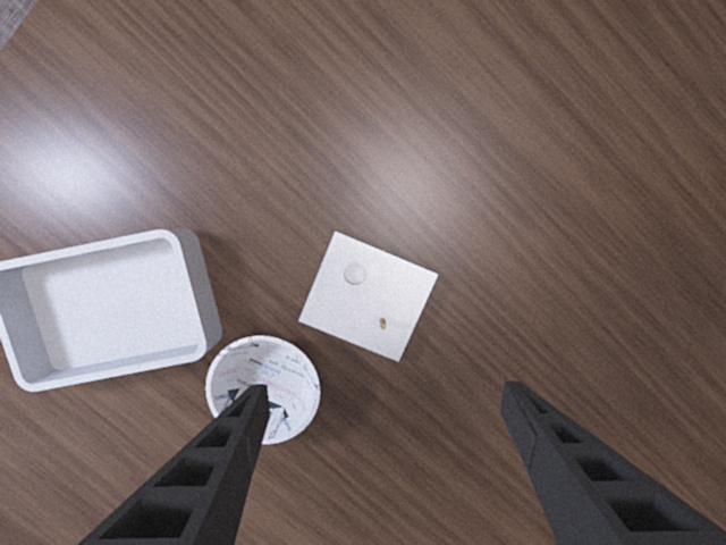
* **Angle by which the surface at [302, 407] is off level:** 63 deg
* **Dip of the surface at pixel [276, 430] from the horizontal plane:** 65 deg
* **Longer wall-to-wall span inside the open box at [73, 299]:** 12.2 cm
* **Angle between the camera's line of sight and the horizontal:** 82 deg
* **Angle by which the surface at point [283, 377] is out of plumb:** 90 deg
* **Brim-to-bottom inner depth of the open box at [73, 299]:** 2.4 cm
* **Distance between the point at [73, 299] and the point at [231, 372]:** 12.4 cm
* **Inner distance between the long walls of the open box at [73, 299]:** 7.8 cm
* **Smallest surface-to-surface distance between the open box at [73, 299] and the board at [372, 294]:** 5.9 cm
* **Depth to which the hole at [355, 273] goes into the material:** 0.7 cm
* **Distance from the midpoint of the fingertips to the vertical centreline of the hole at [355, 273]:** 3.8 cm
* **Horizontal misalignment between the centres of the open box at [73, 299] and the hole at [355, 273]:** 17.0 cm
